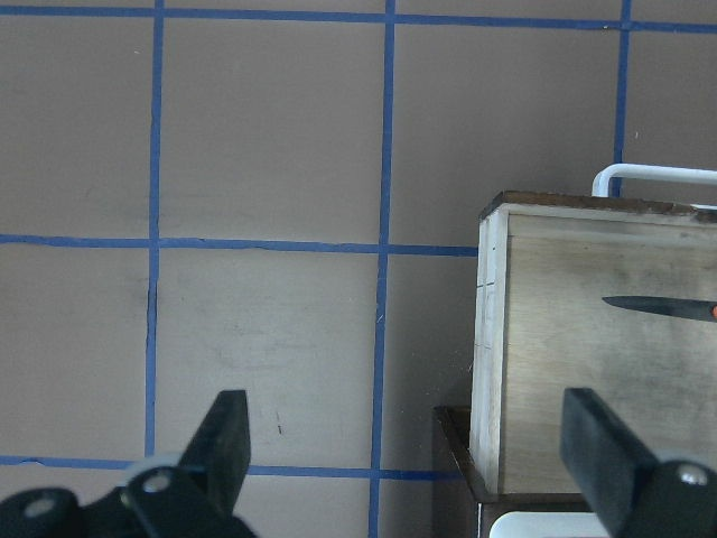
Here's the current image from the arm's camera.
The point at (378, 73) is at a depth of 54.2 centimeters.
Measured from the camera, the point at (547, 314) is 43.3 centimeters away.
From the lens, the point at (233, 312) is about 54.7 centimeters away.
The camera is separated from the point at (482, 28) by 54.1 centimeters.
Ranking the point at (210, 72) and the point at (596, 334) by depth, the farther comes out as the point at (210, 72).
